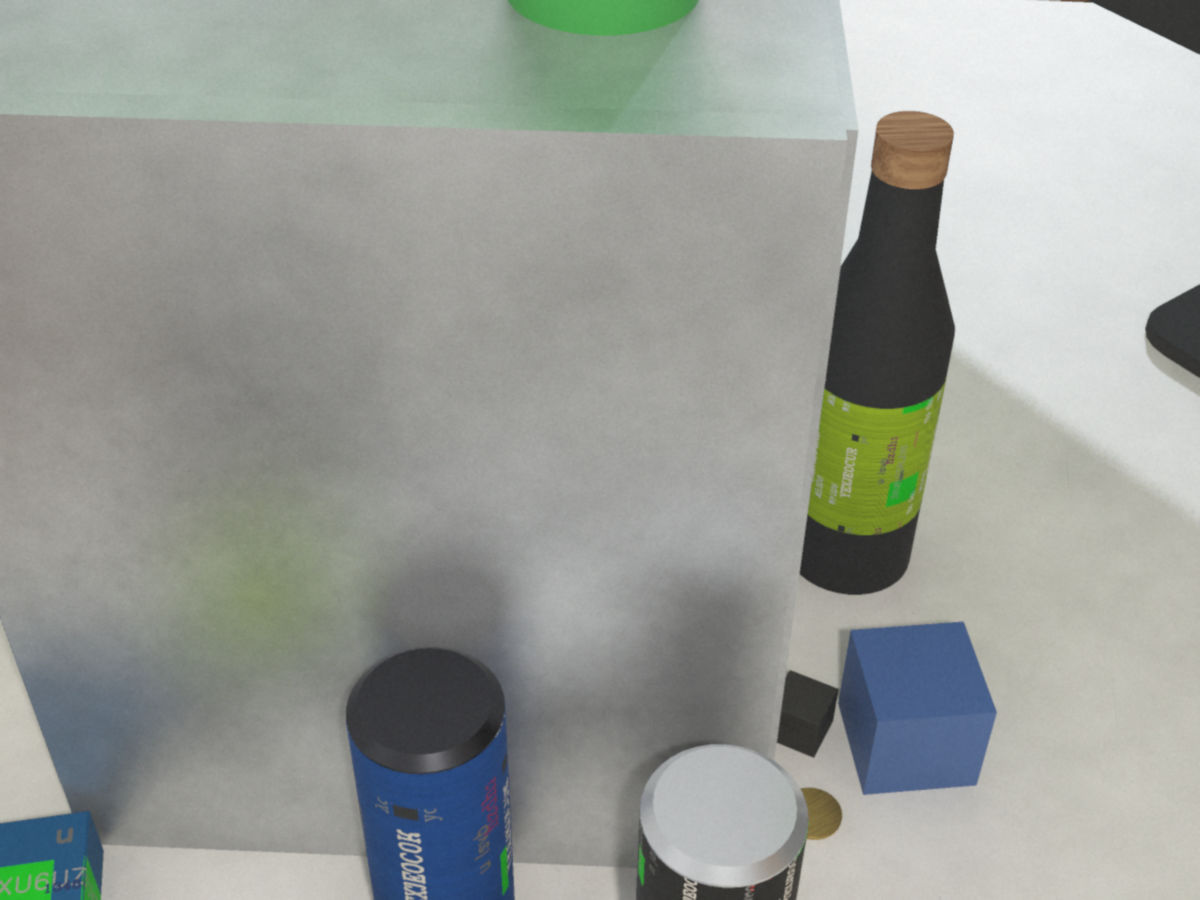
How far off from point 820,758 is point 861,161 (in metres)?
0.48

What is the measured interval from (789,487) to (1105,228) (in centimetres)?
56.3

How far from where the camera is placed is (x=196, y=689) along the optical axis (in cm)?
57.3

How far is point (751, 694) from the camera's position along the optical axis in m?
0.56

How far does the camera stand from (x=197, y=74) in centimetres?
43.4

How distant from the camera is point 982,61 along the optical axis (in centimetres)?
113.0

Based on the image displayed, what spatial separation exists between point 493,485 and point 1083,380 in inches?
18.70

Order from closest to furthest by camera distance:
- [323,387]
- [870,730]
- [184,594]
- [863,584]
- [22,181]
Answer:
[22,181] → [323,387] → [184,594] → [870,730] → [863,584]

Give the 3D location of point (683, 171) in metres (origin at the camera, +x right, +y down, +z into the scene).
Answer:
(0.022, -0.073, 0.419)

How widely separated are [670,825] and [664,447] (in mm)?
117

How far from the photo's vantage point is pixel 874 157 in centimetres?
61.9

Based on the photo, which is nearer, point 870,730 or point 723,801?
point 723,801

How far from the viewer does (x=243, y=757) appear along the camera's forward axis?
599 millimetres

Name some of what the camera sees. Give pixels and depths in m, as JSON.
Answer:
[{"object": "cube", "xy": [915, 707], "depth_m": 0.636}]

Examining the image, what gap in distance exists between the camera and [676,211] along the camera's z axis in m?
0.43

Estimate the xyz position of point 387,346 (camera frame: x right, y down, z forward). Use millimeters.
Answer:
(-62, -30, 463)

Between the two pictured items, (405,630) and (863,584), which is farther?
(863,584)

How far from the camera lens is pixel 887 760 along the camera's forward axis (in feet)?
2.13
